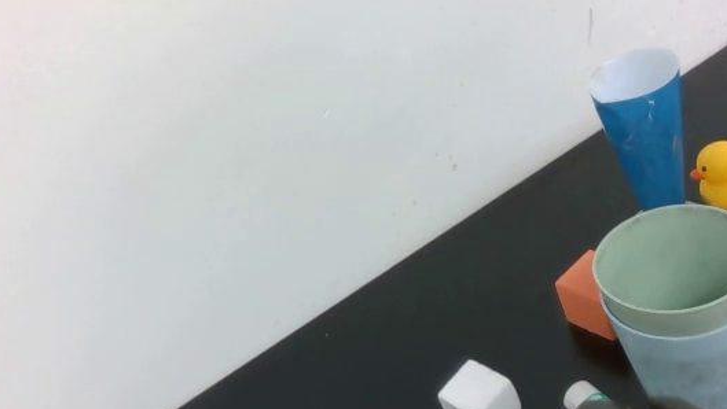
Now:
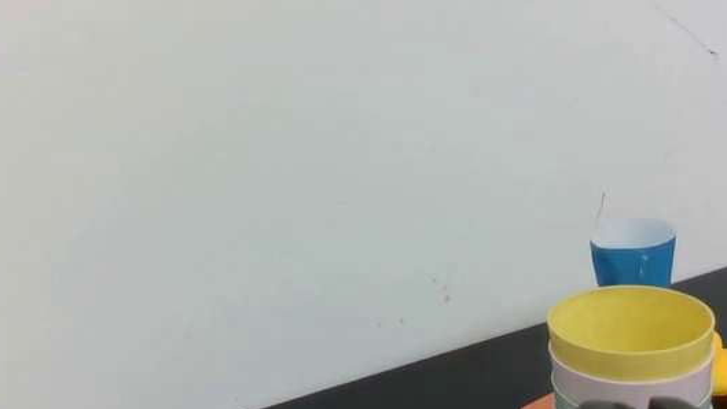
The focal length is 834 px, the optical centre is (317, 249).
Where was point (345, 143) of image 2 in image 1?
[311, 49]
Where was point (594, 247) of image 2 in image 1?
[596, 102]
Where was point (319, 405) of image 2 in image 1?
[356, 309]
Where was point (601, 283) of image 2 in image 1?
[610, 134]
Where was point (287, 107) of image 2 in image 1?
[241, 32]
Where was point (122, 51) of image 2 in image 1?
[52, 33]
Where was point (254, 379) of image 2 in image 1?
[288, 301]
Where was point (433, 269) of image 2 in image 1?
[434, 143]
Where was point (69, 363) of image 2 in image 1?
[108, 344]
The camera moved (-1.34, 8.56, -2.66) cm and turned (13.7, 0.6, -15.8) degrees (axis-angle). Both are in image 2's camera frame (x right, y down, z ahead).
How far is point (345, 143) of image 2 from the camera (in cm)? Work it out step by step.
Match in image 1: (311, 49)
Lens distortion: small
Without the rotation = (311, 49) rotated by (-13.7, -0.6, 15.8) degrees = (329, 254)
Parallax in y = 254 − 143 = 111 px
Pixels from centre = 254 − 249 = 5 px
Depth = (focal length × move down − pixels from centre × move ahead) ÷ parallax = (834 × 8.56 − 5 × (-2.66)) ÷ 111 = (7139.04 − (-13.3)) ÷ 111 = 7152.34 ÷ 111 = 64.4 cm
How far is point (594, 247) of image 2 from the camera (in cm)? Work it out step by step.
Match in image 1: (596, 102)
Lens distortion: small
Without the rotation = (596, 102) rotated by (-13.7, -0.6, 15.8) degrees = (588, 380)
Parallax in y = 380 − 247 = 133 px
Pixels from centre = 380 − 249 = 131 px
Depth = (focal length × move down − pixels from centre × move ahead) ÷ parallax = (834 × 8.56 − 131 × (-2.66)) ÷ 133 = (7139.04 − (-348.46)) ÷ 133 = 7487.5 ÷ 133 = 56.3 cm
